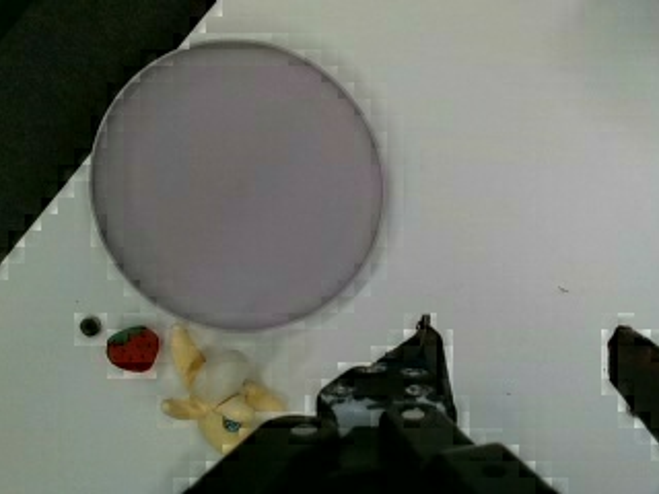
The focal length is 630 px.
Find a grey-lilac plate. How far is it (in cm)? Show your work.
Pixel: (237, 186)
Edge pixels: (91, 185), (386, 185)
Size in pixels = 386 - 91 = 295 px
Actual size ≈ 21.8 cm
Distance from the camera = focal length * actual size / size in pixels = 630 * 21.8 / 295 = 46.6 cm
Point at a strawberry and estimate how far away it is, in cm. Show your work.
Pixel: (130, 346)
Edge pixels: (106, 348), (159, 348)
Size in pixels = 159 - 106 = 53 px
Actual size ≈ 3.9 cm
Distance from the camera = focal length * actual size / size in pixels = 630 * 3.9 / 53 = 46.4 cm
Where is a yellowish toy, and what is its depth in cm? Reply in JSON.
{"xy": [217, 396], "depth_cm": 48.1}
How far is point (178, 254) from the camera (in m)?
0.48
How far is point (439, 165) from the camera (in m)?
0.51
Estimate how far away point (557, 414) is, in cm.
50.9
